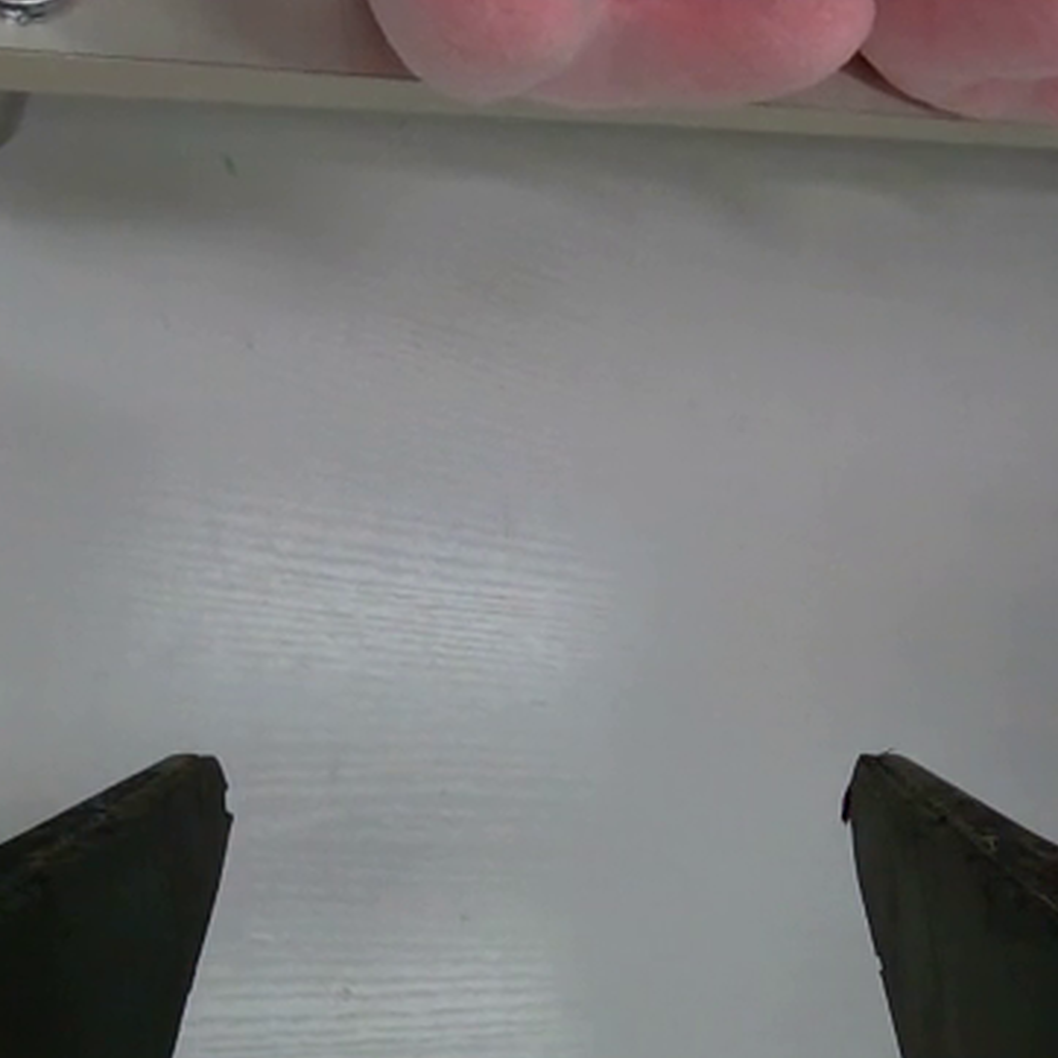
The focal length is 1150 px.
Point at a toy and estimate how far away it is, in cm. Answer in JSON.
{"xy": [562, 18], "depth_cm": 18.9}
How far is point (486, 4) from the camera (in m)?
0.184
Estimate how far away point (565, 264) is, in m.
0.338
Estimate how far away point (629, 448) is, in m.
0.350
